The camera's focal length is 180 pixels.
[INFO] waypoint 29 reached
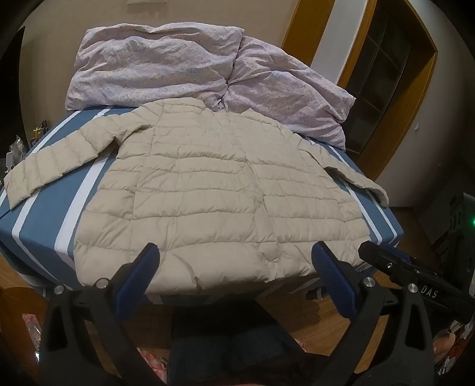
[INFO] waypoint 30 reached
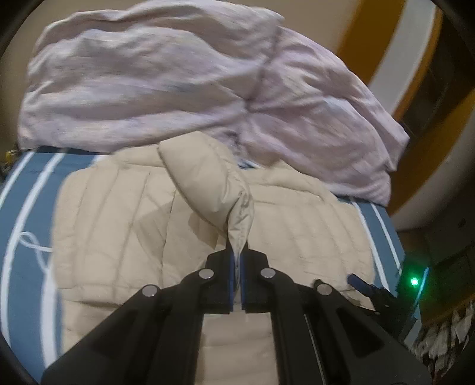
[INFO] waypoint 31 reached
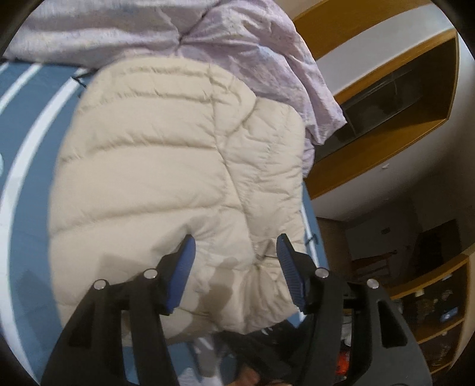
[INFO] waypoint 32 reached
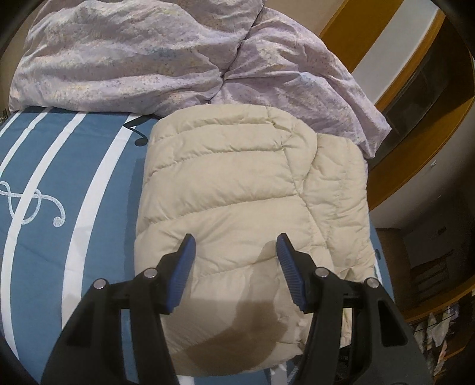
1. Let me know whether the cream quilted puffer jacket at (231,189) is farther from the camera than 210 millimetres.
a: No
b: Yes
a: No
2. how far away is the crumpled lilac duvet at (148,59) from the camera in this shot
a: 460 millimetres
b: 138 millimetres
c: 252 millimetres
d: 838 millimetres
c: 252 millimetres
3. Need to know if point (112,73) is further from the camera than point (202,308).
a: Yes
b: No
a: Yes
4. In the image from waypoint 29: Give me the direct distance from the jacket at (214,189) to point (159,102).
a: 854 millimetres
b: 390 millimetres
b: 390 millimetres
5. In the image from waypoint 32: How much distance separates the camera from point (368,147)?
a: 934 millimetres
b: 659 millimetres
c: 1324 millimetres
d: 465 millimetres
d: 465 millimetres
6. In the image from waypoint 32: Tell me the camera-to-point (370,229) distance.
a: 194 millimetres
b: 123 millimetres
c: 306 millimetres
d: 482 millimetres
d: 482 millimetres
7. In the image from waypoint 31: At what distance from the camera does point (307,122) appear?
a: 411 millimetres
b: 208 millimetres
a: 411 millimetres
